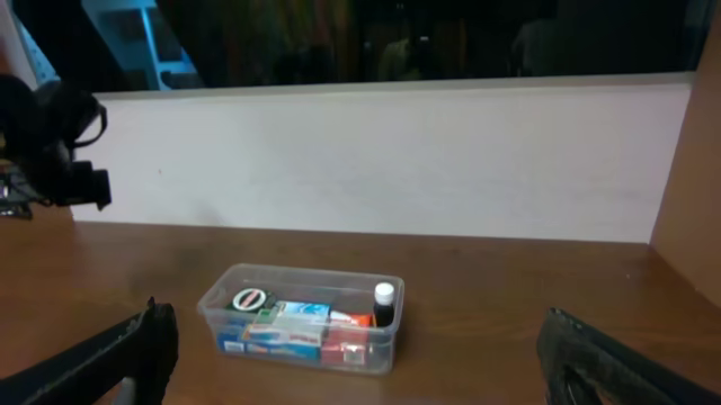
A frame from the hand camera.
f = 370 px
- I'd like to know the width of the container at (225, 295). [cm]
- Somewhere near 16.0 centimetres.
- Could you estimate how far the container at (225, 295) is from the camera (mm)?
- The container at (225, 295) sits about 655 millimetres away.
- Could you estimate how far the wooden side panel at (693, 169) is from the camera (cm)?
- About 70.7 centimetres.
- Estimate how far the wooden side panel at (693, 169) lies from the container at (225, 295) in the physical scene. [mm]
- They're about 924 millimetres apart.
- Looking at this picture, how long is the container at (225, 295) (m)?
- Maybe 0.314 metres.
